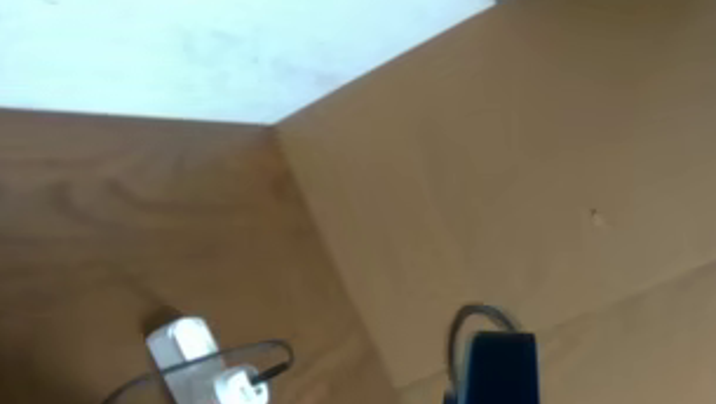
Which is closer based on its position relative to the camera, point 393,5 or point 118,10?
point 118,10

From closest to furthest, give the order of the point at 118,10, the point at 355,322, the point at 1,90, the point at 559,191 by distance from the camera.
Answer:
the point at 118,10 < the point at 1,90 < the point at 559,191 < the point at 355,322

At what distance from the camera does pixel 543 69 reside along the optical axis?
0.957 metres

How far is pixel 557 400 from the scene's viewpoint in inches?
38.80

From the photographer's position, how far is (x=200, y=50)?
725mm

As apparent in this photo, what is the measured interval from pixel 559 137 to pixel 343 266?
1.149 ft

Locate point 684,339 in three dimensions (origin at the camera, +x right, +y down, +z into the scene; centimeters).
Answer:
(41.7, 17.4, 91.5)

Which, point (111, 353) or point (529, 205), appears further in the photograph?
point (529, 205)

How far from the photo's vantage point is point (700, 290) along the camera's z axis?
902 mm

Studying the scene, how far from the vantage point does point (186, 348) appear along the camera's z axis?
0.677m

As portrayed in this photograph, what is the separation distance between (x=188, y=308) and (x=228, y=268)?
0.335 ft

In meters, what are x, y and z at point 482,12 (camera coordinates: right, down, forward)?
(0.161, -0.239, 0.981)

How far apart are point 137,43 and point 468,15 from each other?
0.468 metres

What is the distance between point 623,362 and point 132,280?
607 mm

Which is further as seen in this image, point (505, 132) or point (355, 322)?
point (355, 322)

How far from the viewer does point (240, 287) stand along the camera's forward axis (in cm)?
85.6

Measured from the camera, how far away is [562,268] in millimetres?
971

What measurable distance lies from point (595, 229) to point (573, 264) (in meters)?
0.054

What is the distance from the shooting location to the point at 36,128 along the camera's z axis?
2.285ft

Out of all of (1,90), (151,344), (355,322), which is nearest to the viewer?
(1,90)

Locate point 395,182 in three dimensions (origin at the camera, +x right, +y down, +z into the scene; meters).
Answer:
(0.054, -0.026, 1.048)

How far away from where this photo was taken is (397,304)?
3.488 ft

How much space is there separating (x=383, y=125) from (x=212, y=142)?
0.751 feet
